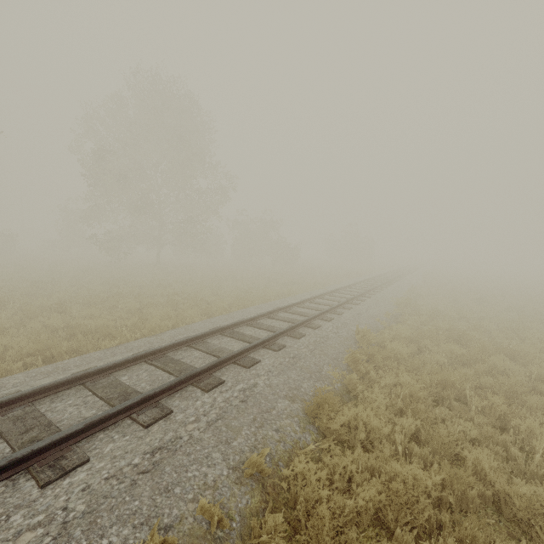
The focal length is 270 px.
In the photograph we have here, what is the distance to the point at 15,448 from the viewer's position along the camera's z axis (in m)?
3.47

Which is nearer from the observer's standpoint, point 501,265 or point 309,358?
point 309,358

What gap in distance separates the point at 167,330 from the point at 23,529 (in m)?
7.17

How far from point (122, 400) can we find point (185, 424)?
1239 millimetres

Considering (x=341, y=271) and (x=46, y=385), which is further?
(x=341, y=271)

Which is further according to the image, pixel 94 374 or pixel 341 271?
pixel 341 271

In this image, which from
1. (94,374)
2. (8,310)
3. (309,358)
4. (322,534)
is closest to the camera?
(322,534)

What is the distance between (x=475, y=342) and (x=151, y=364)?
1015 centimetres

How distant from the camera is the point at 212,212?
87.7 ft

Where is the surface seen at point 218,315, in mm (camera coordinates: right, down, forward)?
(-2274, 1844, 11461)

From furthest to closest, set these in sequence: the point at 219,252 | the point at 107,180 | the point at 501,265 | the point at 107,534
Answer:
the point at 501,265, the point at 219,252, the point at 107,180, the point at 107,534

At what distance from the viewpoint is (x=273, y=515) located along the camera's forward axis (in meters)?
3.24

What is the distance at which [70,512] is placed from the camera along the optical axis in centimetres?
285

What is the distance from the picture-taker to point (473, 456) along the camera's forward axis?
4.08 m

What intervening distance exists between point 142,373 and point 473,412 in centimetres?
684

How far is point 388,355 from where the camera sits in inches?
303

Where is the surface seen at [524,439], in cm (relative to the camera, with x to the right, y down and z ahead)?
(459, 305, 494)

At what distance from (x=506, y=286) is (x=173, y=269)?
3111 centimetres

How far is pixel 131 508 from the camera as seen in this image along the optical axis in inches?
118

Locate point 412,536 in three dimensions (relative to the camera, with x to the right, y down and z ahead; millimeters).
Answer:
(1659, 3122, 3207)

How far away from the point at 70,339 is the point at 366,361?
8967mm

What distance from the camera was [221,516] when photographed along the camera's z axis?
3.00 meters
